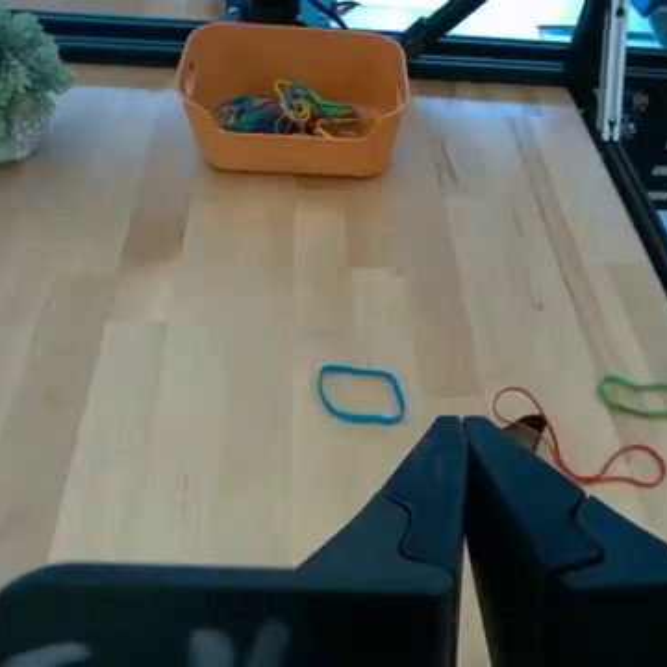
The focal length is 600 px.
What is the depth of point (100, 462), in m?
0.39
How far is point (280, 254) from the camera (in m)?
0.51
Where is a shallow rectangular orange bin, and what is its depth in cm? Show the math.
Location: (239, 54)
Endpoints: (180, 93), (404, 107)
Size in the image = sqrt((404 - 180)^2 + (107 - 93)^2) = 224 px
Real size: about 21.4 cm
Distance = focal length * real size / size in the image = 600 * 21.4 / 224 = 57.3 cm
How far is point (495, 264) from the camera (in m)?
0.53
